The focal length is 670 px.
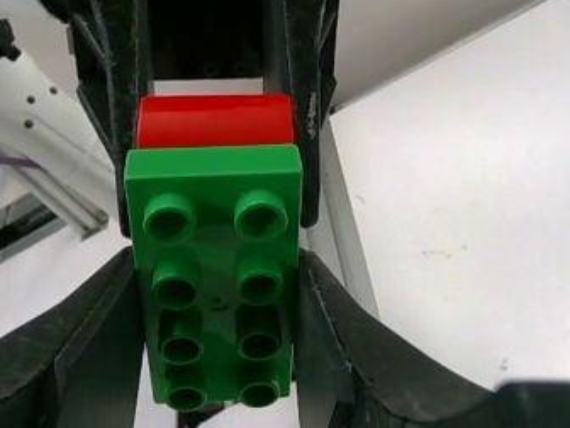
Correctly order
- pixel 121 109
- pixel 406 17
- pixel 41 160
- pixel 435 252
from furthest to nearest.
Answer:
pixel 406 17
pixel 435 252
pixel 41 160
pixel 121 109

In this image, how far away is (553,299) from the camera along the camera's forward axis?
0.519 meters

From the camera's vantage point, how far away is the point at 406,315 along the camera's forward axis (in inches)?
22.83

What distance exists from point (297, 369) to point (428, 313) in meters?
0.452

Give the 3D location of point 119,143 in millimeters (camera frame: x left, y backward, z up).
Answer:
(39, -153, 16)

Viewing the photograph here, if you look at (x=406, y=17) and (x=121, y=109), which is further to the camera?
(x=406, y=17)

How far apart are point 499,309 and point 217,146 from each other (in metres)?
0.459

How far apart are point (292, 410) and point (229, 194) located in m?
0.480

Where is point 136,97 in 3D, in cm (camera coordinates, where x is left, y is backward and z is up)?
(3.4, -15.0, 2.7)

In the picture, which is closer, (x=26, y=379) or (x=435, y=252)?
(x=26, y=379)

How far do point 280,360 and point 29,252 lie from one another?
931 millimetres

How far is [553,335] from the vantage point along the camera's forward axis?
0.502 metres

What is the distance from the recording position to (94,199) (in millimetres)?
550

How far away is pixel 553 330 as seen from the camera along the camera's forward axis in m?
0.505

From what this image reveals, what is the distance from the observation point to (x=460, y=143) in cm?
67.3

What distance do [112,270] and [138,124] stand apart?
0.031 meters

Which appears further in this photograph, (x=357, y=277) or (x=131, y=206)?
(x=357, y=277)

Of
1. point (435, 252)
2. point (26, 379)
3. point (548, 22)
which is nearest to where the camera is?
point (26, 379)

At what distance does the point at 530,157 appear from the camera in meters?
0.615

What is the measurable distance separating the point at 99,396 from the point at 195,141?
5.5 centimetres

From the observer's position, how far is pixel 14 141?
1.666 ft

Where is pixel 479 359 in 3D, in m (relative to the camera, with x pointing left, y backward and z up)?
(-0.147, -0.522, -0.110)

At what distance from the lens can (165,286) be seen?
0.130 metres
